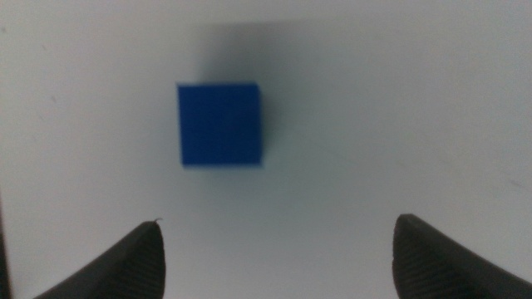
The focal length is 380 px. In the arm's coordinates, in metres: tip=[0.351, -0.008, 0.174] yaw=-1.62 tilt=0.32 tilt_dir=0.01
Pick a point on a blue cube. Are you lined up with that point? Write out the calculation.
Blue cube: at (220, 124)
Where the gripper would land: (278, 175)
Gap right in the image ≈ -0.034 m
Gap up in the image ≈ 0.039 m
Image right, in the arm's axes = (cos(yaw), sin(yaw)) = (cos(-1.62), sin(-1.62)) = (-0.049, -0.999)
Image up, in the arm's axes = (-sin(yaw), cos(yaw)) = (0.999, -0.049)
Move = gap right × image right + gap up × image up = -0.034 × (-0.049, -0.999) + 0.039 × (0.999, -0.049) = (0.041, 0.032) m
New position = tip + move = (0.351, -0.008) + (0.041, 0.032) = (0.392, 0.024) m
Distance to move = √(0.041² + 0.032²) = 0.052 m
Lined up (within 0.02 m)? 0.052 ≥ 0.02, so no
